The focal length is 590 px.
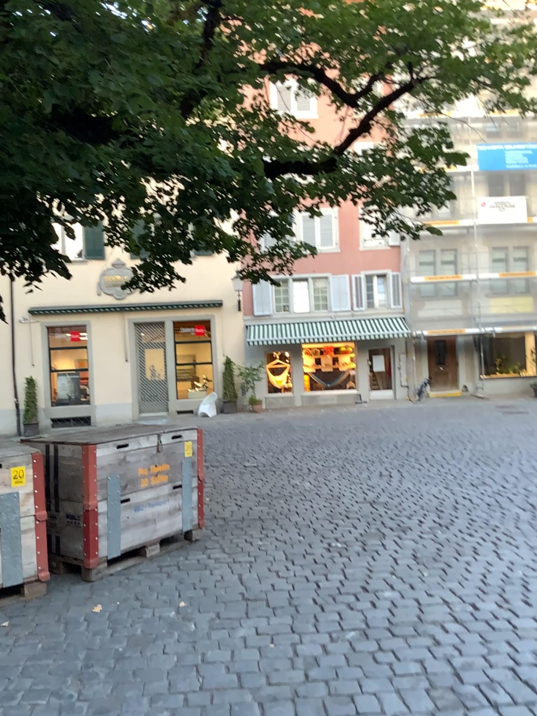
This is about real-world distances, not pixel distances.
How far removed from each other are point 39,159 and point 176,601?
302cm

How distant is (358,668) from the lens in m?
2.78

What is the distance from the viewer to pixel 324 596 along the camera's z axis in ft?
11.9

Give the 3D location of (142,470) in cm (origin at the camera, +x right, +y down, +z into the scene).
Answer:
(-96, 93, 459)

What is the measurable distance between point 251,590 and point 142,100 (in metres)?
3.09

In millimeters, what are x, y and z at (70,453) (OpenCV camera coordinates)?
(-1422, 742, 4273)

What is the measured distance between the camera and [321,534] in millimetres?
4805

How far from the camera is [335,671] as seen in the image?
2.77 meters

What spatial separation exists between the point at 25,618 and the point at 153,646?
919 millimetres

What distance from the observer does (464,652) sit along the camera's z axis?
2895 mm

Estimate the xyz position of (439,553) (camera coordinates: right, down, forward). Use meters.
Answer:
(1.23, 1.46, 4.25)

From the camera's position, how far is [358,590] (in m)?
3.68

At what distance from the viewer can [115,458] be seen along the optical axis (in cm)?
434

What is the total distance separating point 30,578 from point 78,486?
2.19 ft

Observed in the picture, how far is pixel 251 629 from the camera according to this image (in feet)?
10.5

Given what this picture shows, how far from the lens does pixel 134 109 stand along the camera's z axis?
3.61 meters
